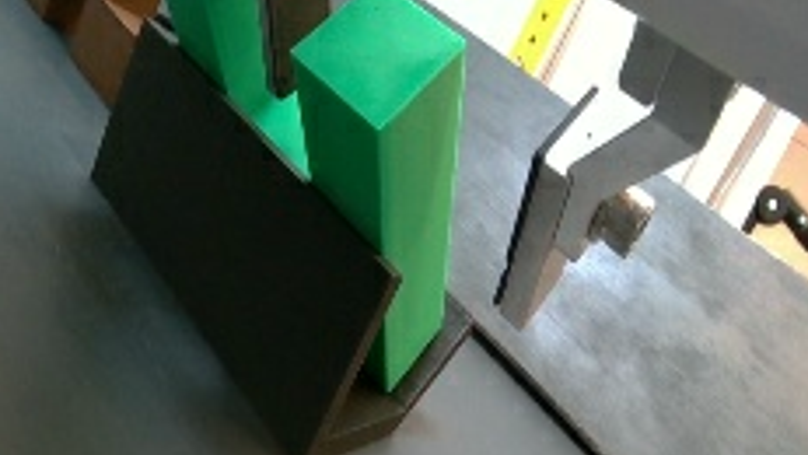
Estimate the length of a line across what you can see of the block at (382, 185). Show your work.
Real size: about 3.8 cm
Opposite edges: (316, 185), (452, 185)
Apparent size = 452 - 316 = 136 px
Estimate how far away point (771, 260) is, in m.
0.392
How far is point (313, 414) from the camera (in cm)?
14.9
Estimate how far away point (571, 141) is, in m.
0.102
